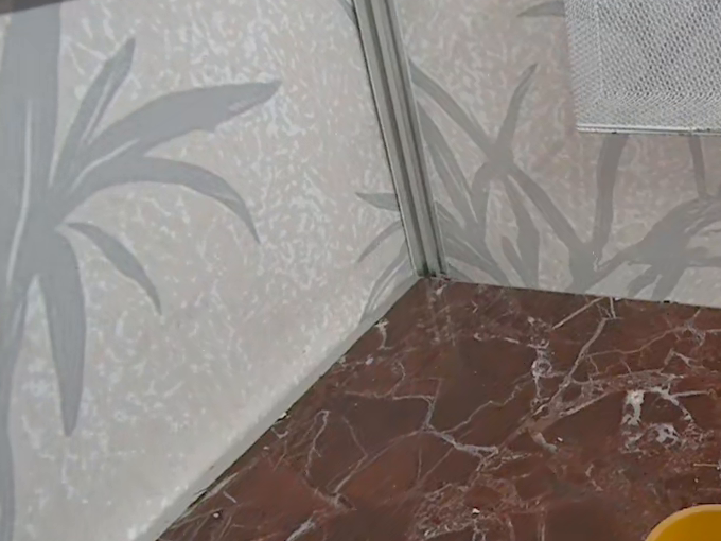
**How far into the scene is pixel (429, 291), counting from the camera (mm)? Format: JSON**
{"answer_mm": 903}

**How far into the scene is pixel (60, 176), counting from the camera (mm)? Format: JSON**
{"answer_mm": 637}

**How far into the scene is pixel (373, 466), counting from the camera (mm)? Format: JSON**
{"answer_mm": 643}

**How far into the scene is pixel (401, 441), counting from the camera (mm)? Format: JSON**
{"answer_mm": 664}

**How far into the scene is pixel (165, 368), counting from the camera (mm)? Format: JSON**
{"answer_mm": 705}

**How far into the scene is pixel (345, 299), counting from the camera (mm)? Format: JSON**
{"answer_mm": 892}

